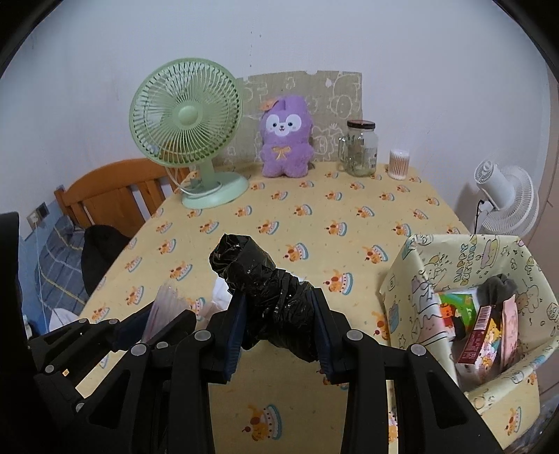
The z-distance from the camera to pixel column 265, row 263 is 11.5 cm.
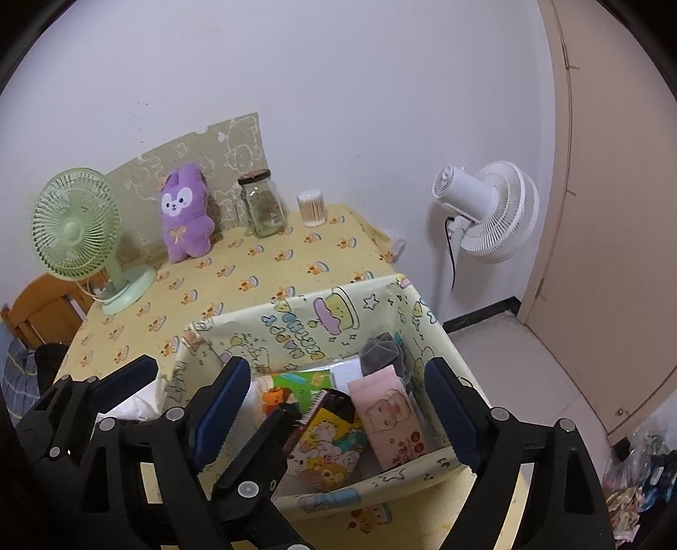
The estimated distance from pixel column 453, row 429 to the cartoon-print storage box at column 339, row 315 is 14.8 cm.
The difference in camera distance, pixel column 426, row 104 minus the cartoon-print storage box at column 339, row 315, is 32.1 cm.
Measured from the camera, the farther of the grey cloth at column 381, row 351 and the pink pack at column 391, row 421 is the grey cloth.
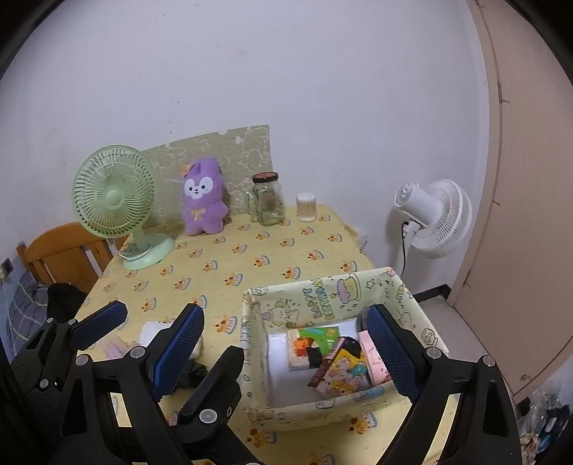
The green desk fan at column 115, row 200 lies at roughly 35.8 cm from the camera.
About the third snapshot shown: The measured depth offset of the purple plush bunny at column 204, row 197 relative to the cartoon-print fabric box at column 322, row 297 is 30.1 cm.
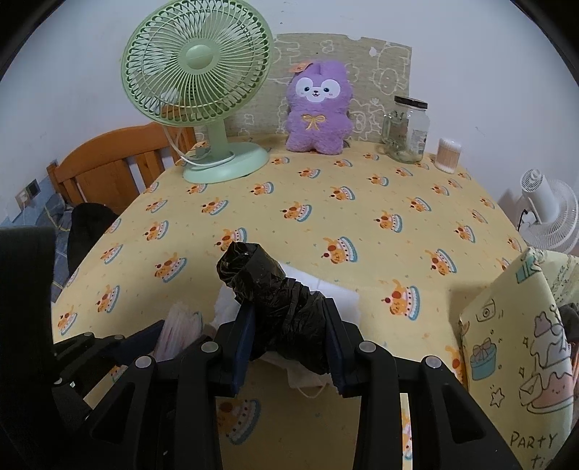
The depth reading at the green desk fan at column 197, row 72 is 19.6 cm.
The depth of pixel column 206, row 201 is 30.6 cm.
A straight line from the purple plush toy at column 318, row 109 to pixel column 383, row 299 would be 36.4 cm long.
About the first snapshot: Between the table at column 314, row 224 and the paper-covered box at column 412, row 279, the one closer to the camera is the paper-covered box.
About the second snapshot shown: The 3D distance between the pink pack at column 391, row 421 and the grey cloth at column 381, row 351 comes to 5.5 cm.
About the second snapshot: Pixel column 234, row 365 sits 10.2 cm from the camera.
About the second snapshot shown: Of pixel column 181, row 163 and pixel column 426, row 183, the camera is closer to pixel column 181, row 163.
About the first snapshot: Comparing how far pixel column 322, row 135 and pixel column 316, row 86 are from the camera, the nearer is pixel column 316, row 86.
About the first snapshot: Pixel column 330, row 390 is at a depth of 16.1 cm.
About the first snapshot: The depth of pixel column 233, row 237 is 11.8 cm.
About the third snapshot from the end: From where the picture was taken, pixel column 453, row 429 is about 7.7 cm away.
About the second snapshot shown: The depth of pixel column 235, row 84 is 42.4 cm.
